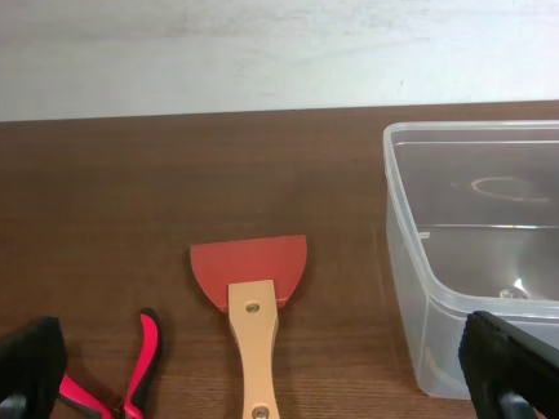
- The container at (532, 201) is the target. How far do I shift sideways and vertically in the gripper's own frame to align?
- right by 8.6in, then down by 3.5in
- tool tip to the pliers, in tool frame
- left by 4.6in, then down by 6.0in, then forward by 4.0in
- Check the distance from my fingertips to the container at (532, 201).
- 13.1in
